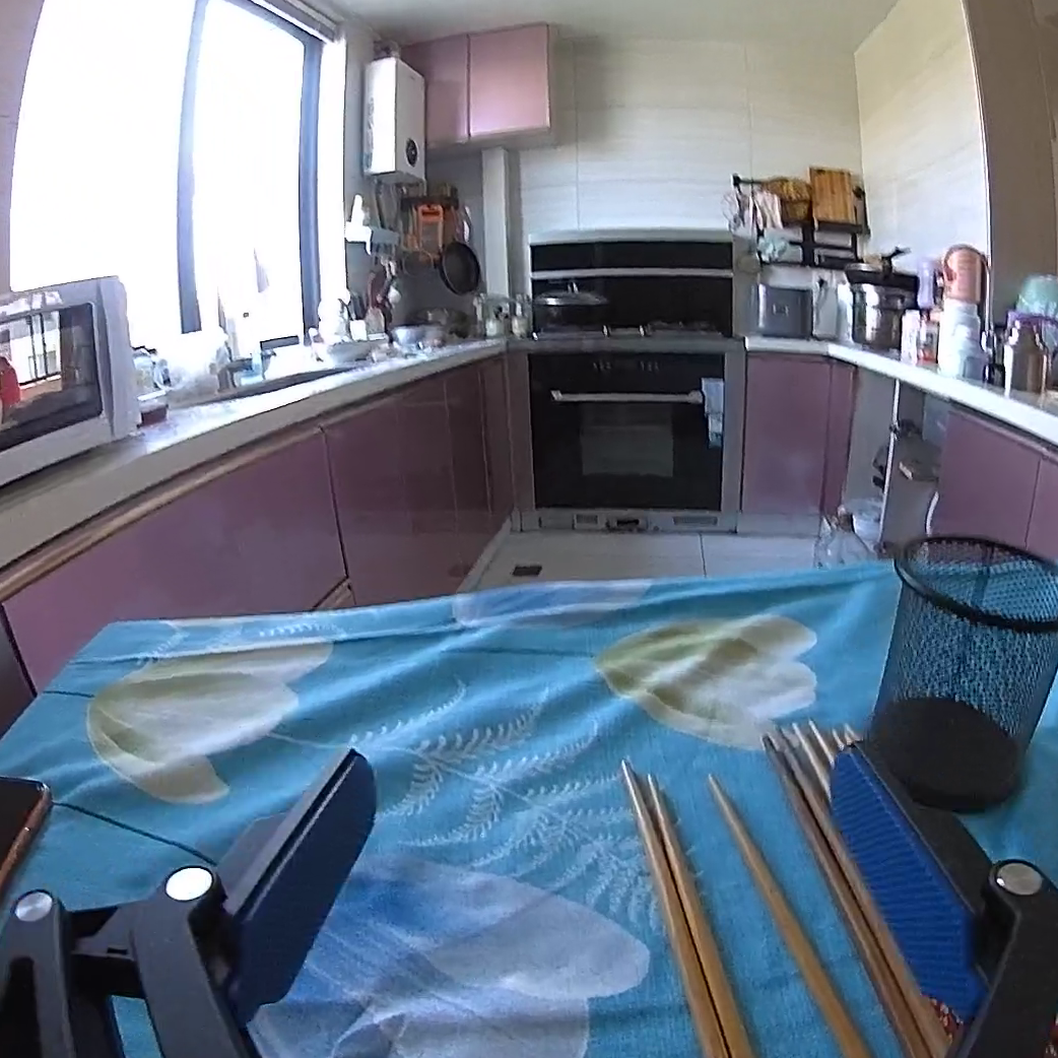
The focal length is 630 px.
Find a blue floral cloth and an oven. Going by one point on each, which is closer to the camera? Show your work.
Blue floral cloth: pixel (484, 1054), depth ~ 14.8 cm
Oven: pixel (637, 426), depth ~ 240.5 cm
Depths: 14.8 < 240.5
Closer to the camera: blue floral cloth
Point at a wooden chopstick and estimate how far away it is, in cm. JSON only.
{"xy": [829, 1008], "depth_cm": 15.8}
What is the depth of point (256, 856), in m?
0.078
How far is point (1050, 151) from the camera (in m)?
1.173
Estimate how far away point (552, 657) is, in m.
0.359
